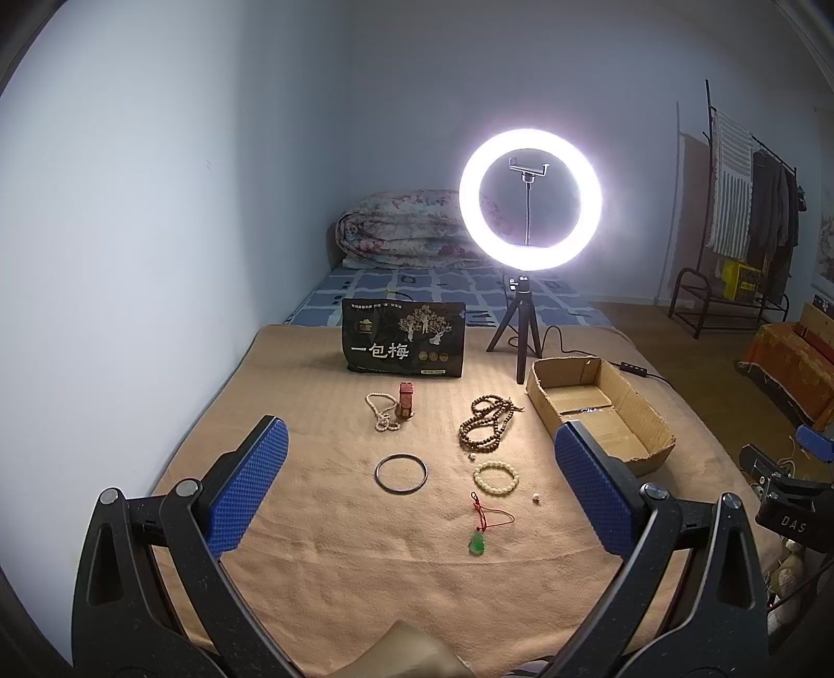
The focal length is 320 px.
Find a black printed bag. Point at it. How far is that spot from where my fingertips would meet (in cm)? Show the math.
Where the fingertips would meet: pixel (418, 413), depth ≈ 13.1 cm
Black printed bag: pixel (403, 346), depth ≈ 61.2 cm
Forward = object depth − fingertip depth = 61.2 − 13.1 = 48.1 cm
Right of the fingertips ≈ -2.8 cm
Down from the fingertips ≈ -0.4 cm
Distance = √(forward² + right² + down²) = √(48.1² + (-2.8)² + (-0.4)²) = 48.2 cm
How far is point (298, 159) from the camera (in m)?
0.885
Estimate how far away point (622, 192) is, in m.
1.599
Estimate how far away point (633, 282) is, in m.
1.873
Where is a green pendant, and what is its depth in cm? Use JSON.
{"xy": [476, 543], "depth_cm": 31.0}
